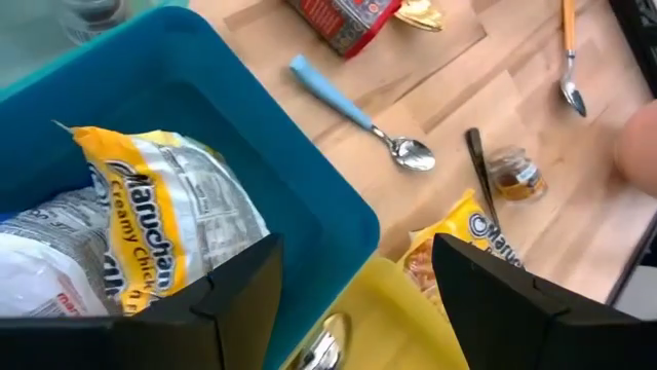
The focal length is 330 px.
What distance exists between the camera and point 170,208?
13.9 cm

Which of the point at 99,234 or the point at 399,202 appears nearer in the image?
the point at 99,234

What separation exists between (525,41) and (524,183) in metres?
0.200

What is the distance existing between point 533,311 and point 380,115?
0.260 m

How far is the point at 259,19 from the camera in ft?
0.878

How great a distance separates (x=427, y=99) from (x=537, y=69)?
189mm

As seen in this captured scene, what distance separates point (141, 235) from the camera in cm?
13.8

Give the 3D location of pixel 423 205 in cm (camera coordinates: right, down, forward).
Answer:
(8.7, 1.6, 31.6)

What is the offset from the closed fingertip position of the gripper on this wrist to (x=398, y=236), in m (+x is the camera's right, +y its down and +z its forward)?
(0.051, 0.025, 0.192)

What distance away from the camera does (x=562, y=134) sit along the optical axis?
418mm

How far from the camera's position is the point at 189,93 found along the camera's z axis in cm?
24.0

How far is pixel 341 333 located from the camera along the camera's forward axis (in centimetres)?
26.6

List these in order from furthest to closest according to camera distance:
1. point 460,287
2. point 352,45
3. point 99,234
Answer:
point 352,45 → point 99,234 → point 460,287

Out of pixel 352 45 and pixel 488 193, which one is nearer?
pixel 352 45

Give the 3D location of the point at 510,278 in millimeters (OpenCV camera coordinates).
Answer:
(40, 20, 73)

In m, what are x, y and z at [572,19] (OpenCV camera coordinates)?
(0.324, -0.227, 0.443)

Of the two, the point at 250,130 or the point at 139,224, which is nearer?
the point at 139,224

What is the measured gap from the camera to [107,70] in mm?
179

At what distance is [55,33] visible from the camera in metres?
0.210

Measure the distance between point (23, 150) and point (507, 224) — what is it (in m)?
0.404

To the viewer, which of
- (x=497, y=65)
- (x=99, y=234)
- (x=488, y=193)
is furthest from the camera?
(x=497, y=65)

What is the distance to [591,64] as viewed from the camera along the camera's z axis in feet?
1.520

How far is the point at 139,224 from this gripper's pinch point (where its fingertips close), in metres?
0.094

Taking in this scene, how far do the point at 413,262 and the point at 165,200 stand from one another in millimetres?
195

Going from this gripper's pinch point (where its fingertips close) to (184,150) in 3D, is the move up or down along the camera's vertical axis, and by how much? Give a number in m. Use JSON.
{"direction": "up", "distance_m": 0.037}

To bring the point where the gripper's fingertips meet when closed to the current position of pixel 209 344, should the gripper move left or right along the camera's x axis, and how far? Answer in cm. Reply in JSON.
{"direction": "left", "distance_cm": 3.0}

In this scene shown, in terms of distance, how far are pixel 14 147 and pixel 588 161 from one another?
0.567 m
